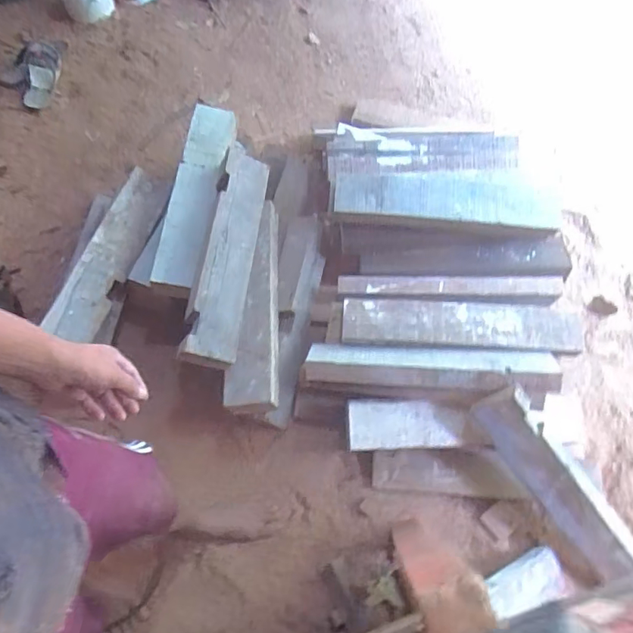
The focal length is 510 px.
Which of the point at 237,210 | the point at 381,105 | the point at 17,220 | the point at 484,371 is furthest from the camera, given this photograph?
the point at 381,105

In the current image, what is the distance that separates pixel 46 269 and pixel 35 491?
1.084 metres

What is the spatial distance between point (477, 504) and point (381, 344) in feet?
1.421

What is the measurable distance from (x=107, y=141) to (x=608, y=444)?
1.608 m

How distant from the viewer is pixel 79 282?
3.854 feet

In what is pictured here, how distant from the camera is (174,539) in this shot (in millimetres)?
1173

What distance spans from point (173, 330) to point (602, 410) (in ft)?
3.645

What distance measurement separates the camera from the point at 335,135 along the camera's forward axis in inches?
57.03

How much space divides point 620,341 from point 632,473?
353 mm

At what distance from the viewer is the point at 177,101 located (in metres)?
1.599

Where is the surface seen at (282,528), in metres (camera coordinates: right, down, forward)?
(-0.080, 0.494, 1.178)

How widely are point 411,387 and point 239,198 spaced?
59.8 cm

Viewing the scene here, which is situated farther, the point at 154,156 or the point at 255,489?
the point at 154,156

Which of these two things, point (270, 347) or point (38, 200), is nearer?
point (270, 347)

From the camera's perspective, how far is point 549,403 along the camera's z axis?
1132 millimetres

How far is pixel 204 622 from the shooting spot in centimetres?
109.6

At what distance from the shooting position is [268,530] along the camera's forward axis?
3.866 feet

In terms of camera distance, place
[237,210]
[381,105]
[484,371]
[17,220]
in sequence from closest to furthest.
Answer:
[484,371] → [237,210] → [17,220] → [381,105]

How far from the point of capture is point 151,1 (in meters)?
1.733

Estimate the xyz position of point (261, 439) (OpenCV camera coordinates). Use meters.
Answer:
(-0.135, 0.303, 1.249)

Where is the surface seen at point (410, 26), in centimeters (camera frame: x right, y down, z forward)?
(33.2, -103.2, 180.2)

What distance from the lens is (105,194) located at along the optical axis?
1.435 metres

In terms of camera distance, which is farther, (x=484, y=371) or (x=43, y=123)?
(x=43, y=123)
